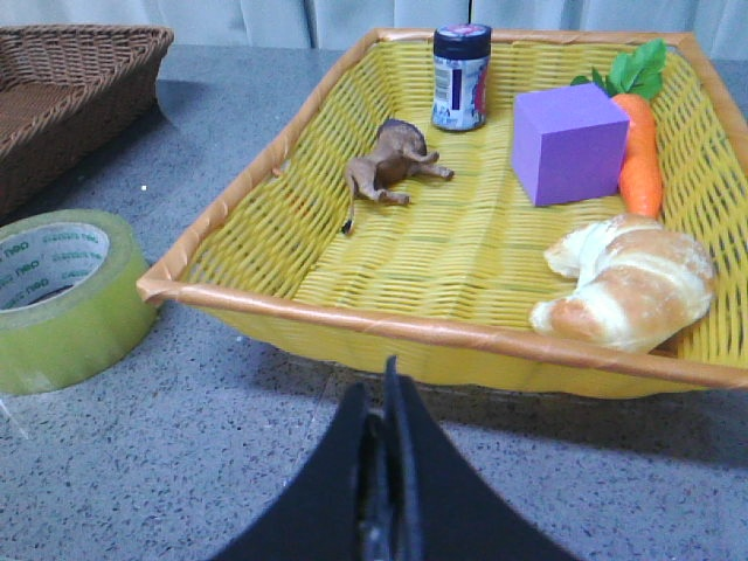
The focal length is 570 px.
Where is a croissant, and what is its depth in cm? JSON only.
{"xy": [625, 284], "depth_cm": 27.1}
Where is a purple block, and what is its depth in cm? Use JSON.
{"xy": [569, 143], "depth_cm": 38.1}
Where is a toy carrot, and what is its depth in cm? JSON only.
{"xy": [642, 153], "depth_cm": 40.4}
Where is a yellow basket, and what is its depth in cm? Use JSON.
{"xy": [386, 331], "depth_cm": 23.8}
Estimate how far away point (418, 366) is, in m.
0.271
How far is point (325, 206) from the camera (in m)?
0.406
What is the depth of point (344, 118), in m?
0.462
